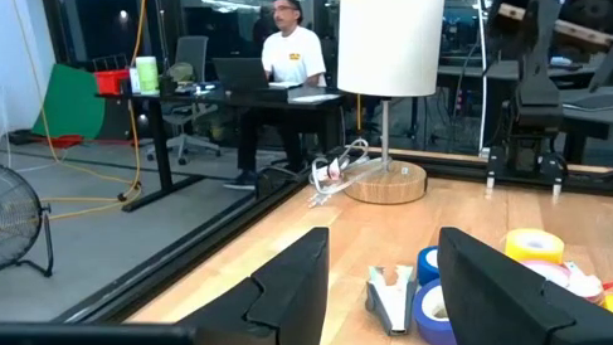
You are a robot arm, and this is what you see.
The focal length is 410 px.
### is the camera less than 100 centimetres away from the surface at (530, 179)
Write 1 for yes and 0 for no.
1

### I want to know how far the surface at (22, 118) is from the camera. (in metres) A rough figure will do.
4.17 metres

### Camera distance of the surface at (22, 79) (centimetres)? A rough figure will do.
409 centimetres

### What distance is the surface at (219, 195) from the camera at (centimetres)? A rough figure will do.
303 centimetres

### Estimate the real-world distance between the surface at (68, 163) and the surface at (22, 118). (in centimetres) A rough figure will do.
78 centimetres

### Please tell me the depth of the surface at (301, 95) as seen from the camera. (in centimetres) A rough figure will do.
236 centimetres

